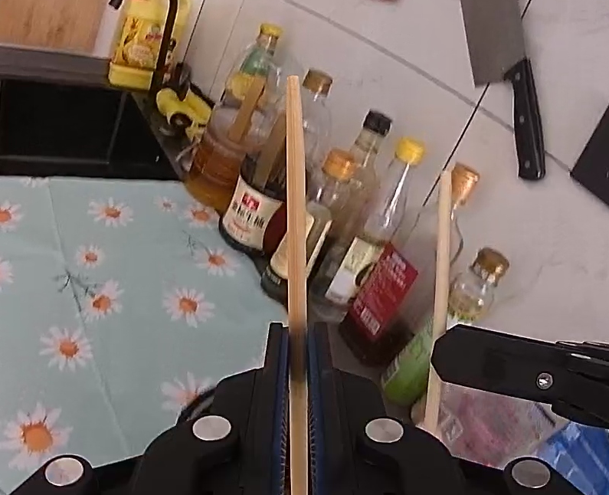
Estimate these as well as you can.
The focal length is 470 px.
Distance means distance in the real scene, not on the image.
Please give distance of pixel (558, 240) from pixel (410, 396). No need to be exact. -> Roughly 23cm
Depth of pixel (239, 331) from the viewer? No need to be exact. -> Roughly 52cm
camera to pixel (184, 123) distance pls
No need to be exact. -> Roughly 88cm
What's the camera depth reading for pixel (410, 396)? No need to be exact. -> Roughly 50cm
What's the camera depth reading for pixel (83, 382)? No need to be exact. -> Roughly 38cm
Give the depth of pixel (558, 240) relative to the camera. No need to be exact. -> Roughly 42cm
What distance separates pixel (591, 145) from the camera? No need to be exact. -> Roughly 38cm
